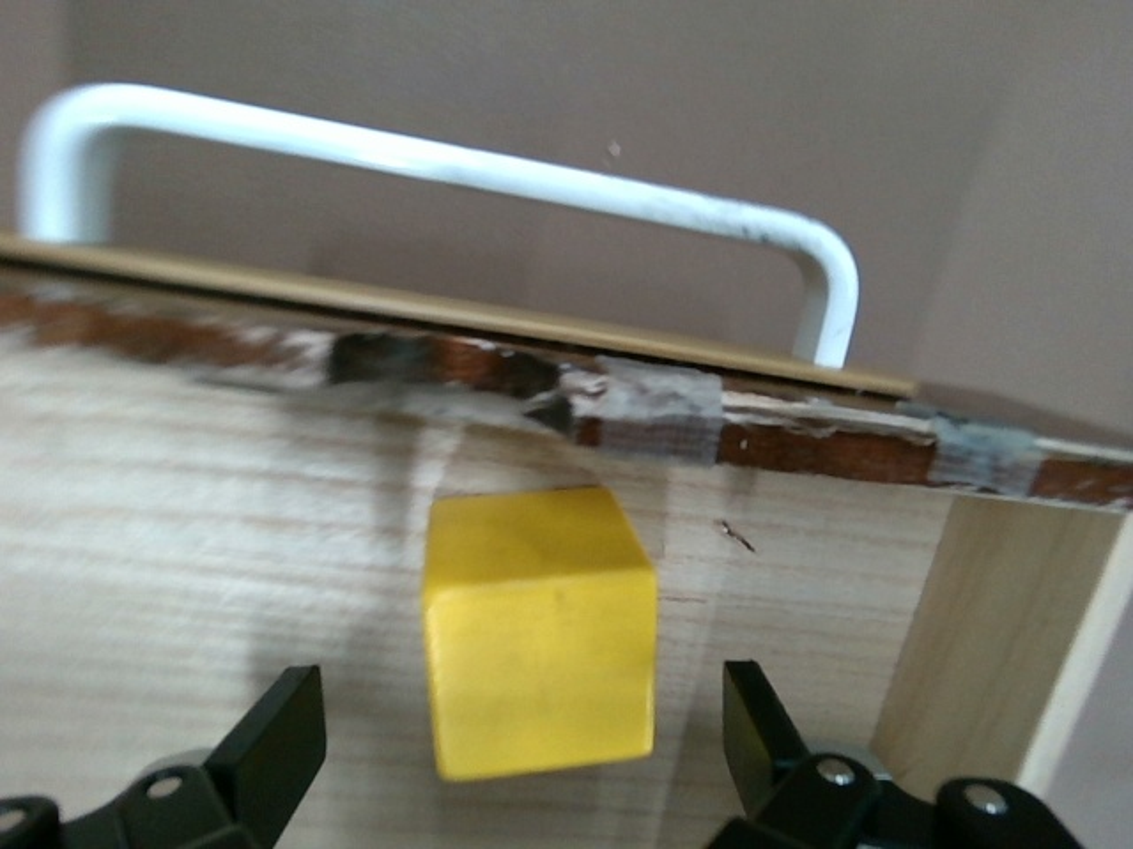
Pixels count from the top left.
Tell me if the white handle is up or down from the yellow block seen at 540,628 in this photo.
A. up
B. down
A
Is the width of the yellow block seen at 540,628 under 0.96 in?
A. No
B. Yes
A
